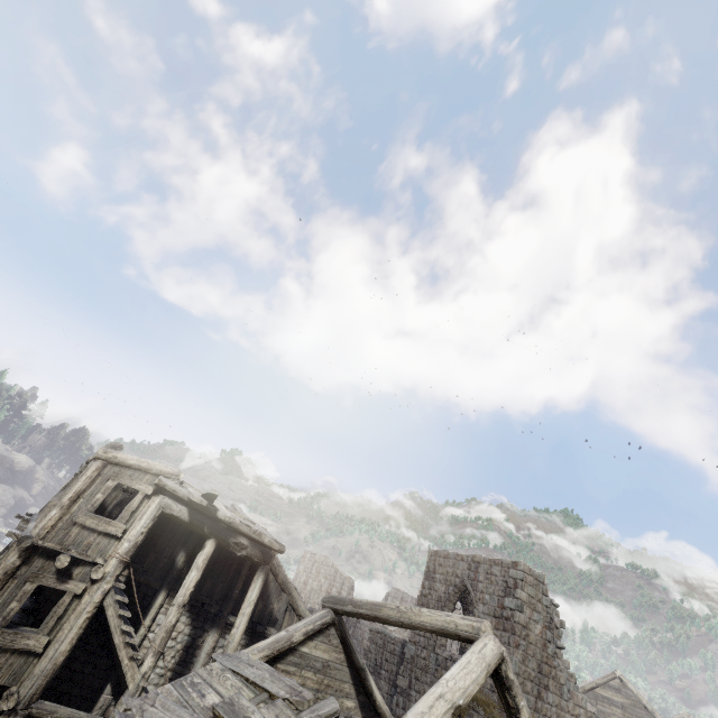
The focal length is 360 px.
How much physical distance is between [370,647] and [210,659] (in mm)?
12438

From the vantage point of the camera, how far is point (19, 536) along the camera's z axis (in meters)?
9.38

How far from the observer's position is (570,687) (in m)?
16.8

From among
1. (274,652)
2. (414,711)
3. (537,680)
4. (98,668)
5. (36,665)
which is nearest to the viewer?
(414,711)

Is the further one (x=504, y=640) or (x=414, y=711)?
(x=504, y=640)

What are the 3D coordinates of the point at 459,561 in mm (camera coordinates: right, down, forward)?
(5297, 10682, 18938)

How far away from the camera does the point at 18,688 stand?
28.6 feet

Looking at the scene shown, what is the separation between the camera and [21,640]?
891 centimetres

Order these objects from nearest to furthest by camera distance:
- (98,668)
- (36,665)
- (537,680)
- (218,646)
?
1. (36,665)
2. (98,668)
3. (218,646)
4. (537,680)

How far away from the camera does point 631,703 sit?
843 inches

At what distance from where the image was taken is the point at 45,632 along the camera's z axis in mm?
9227

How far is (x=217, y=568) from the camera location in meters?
13.9

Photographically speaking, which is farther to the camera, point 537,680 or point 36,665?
point 537,680

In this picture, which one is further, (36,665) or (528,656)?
(528,656)

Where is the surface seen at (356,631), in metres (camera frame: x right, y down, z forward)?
(-0.29, 28.61, 37.75)

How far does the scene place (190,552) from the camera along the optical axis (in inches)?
526

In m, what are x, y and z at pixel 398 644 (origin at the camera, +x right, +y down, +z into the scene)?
(2.25, 16.11, 20.25)

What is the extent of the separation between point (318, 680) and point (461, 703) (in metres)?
5.18

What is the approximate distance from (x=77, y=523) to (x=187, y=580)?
3.67 m

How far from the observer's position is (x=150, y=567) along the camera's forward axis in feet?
41.4

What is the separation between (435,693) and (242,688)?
361 cm

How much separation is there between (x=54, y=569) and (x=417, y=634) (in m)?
16.4

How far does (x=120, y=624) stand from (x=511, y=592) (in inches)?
590
